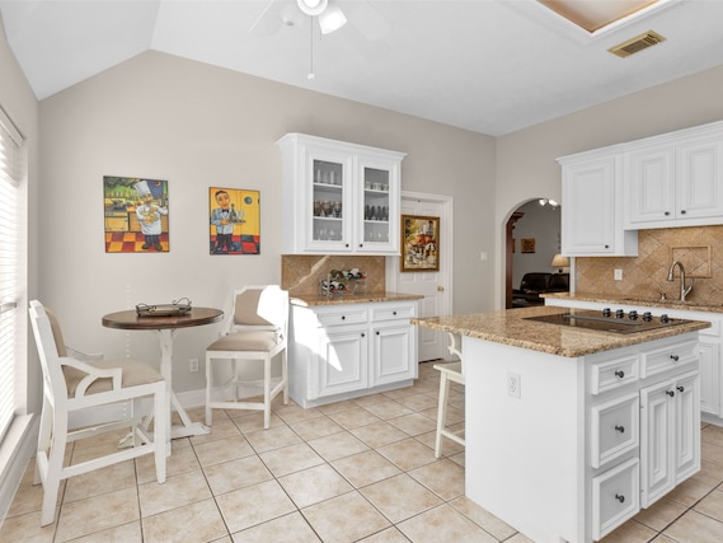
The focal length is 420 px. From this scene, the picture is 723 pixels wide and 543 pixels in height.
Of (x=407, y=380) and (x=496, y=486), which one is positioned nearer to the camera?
(x=496, y=486)

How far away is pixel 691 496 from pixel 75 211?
439cm

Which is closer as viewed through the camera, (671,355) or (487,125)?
(671,355)

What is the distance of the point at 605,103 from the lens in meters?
4.50

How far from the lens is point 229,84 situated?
379 centimetres

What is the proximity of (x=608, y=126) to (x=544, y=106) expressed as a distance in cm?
69

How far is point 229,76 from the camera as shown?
379 centimetres

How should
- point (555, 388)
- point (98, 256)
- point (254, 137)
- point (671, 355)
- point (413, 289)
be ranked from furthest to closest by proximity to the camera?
point (413, 289), point (254, 137), point (98, 256), point (671, 355), point (555, 388)

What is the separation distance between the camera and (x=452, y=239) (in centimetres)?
532

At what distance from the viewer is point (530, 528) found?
194 centimetres

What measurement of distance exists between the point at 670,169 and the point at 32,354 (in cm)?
523

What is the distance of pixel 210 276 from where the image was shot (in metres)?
3.71

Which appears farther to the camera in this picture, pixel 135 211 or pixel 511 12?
pixel 135 211

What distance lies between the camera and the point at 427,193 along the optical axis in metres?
5.08

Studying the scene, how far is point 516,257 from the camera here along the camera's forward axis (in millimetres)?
10100

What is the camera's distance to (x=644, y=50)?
3407mm

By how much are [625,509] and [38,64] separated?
4.03m

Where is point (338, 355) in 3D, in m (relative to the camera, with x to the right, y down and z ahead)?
(-0.20, 0.74, 3.72)

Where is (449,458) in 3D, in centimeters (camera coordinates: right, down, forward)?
(57, 121, 273)

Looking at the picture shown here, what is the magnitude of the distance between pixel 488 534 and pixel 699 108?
4083mm

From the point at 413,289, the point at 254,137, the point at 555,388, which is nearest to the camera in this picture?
the point at 555,388

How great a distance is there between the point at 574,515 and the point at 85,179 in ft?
12.3

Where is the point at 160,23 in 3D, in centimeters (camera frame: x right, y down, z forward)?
(-147, -181, 308)
